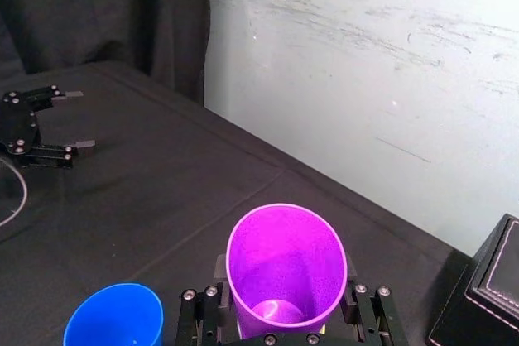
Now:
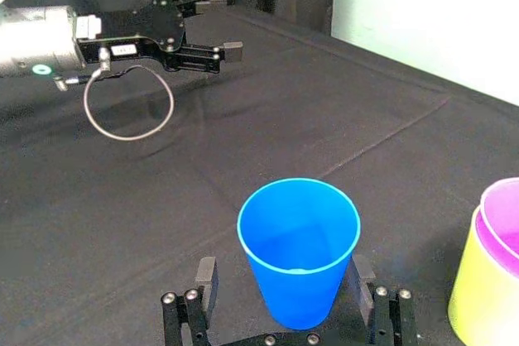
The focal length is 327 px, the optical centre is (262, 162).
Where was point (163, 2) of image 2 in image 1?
[15, 101]
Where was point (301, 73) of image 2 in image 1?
[166, 144]
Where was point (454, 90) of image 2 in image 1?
[287, 163]
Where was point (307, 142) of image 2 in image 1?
[160, 219]
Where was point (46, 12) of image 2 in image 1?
out of view
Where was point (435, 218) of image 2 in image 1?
hidden
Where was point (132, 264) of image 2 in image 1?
out of view
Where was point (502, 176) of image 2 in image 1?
hidden
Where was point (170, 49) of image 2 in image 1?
[19, 151]
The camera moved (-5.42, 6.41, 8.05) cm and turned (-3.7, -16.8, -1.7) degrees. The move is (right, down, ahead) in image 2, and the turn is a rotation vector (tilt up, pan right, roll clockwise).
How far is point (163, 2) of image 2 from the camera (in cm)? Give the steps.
Match in image 1: (15, 101)
Lens distortion: small
With the camera's turn undone = (15, 101) rotated by (3.7, 16.8, 1.7) degrees = (141, 85)
Shift in y = 85 - 2 = 83 px
Pixels from centre = 85 - 162 = -77 px
Depth = (focal length * move down - pixels from centre * move ahead) / shift = (327 * 6.41 - (-77) * 8.05) / 83 = (2096.07 - (-619.85)) / 83 = 2715.92 / 83 = 32.7 cm
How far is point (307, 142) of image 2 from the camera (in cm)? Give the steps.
Match in image 1: (160, 219)
Lens distortion: small
With the camera's turn undone = (160, 219) rotated by (3.7, 16.8, 1.7) degrees = (258, 194)
Shift in y = 194 - 142 = 52 px
Pixels from centre = 194 - 162 = 32 px
Depth = (focal length * move down - pixels from centre * move ahead) / shift = (327 * 6.41 - 32 * 8.05) / 52 = (2096.07 - 257.6) / 52 = 1838.47 / 52 = 35.4 cm
